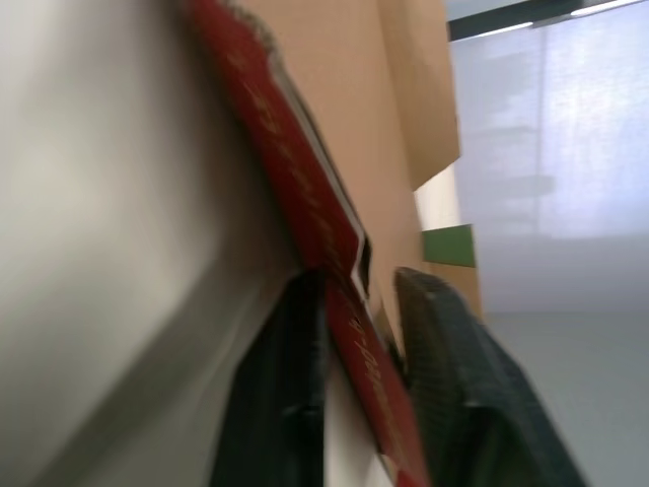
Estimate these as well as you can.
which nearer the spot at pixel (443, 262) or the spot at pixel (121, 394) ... The spot at pixel (121, 394)
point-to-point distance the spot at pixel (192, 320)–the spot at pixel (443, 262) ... 0.281 m
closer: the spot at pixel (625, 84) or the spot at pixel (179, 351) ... The spot at pixel (179, 351)
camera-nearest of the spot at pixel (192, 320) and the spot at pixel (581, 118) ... The spot at pixel (192, 320)
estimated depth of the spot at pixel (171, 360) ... 0.074 m
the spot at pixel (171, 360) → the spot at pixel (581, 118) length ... 0.950 m
